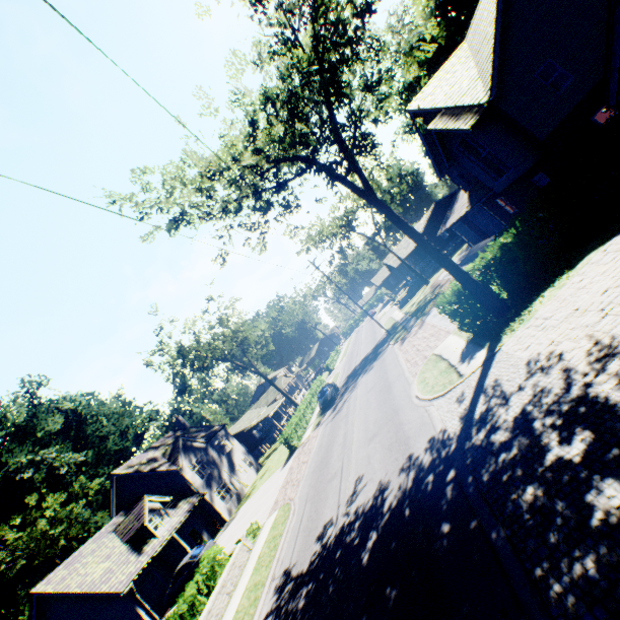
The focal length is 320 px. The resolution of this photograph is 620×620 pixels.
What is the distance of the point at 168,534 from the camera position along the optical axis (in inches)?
1012

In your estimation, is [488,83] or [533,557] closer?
[533,557]

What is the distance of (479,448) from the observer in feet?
26.7

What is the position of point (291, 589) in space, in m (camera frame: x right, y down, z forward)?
(-0.59, 9.26, 10.83)

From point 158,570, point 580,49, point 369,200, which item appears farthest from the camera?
point 158,570

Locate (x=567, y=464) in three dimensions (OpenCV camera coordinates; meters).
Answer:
(4.61, 2.75, 5.72)

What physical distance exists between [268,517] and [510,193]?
86.3 ft

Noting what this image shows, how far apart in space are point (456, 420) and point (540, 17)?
20204mm

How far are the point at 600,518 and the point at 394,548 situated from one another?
4923 mm

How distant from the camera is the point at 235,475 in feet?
119

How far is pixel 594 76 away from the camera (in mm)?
15644

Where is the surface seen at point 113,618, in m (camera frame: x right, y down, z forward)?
(-12.83, 20.16, 21.55)

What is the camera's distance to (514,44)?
16.2 m

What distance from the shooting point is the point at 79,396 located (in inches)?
2259

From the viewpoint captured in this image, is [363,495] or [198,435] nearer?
[363,495]

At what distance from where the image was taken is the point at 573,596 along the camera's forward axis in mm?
4246

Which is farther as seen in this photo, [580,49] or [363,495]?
[580,49]

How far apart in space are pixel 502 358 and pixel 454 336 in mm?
5807

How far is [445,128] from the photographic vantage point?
18126 mm

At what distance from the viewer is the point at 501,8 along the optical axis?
625 inches

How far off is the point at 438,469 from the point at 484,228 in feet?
87.5

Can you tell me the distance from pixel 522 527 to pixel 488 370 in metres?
5.93

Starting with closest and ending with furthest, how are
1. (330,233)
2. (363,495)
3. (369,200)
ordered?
(363,495) → (369,200) → (330,233)
